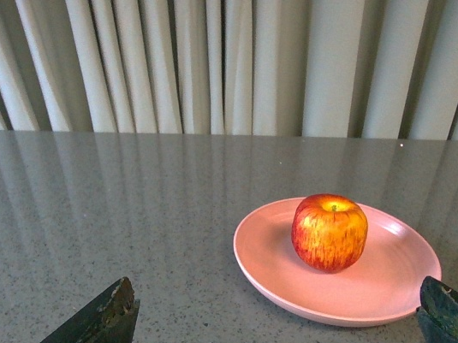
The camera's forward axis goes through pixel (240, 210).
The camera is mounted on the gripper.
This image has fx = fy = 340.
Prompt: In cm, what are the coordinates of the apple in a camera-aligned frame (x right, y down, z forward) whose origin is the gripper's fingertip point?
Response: (7.0, -0.1, 19.9)

